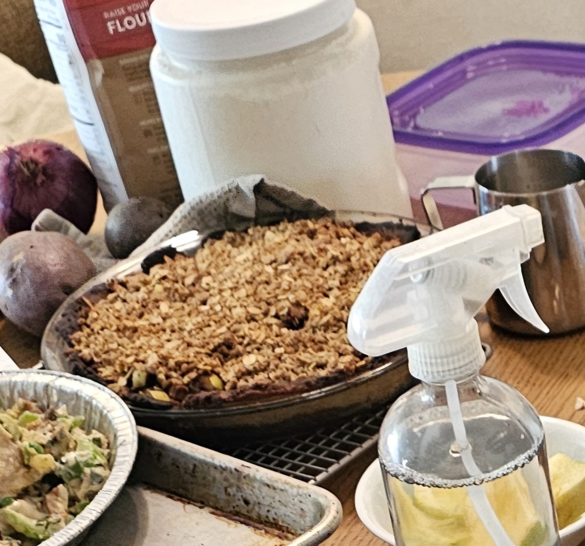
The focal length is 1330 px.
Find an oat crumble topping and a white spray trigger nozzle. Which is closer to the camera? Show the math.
Oat crumble topping: at (234, 312), depth ≈ 79.5 cm
White spray trigger nozzle: at (445, 287), depth ≈ 55.4 cm
Compare the depths: 55.4 < 79.5
Closer to the camera: white spray trigger nozzle
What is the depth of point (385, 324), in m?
0.55
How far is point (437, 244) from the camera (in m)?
0.55
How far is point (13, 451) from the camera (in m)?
0.69
